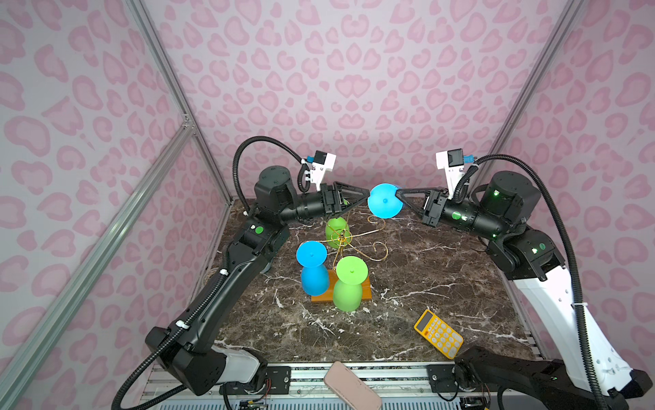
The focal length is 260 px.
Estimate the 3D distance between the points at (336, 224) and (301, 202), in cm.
27.2
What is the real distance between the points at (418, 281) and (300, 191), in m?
0.64
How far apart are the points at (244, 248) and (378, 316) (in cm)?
58.5
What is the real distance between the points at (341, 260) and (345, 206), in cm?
16.5
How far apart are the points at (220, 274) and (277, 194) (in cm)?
16.6
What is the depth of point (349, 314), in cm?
87.8
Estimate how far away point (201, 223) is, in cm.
106.3
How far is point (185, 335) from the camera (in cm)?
39.7
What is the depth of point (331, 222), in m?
0.78
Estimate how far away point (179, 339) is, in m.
0.39
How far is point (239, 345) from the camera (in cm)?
81.8
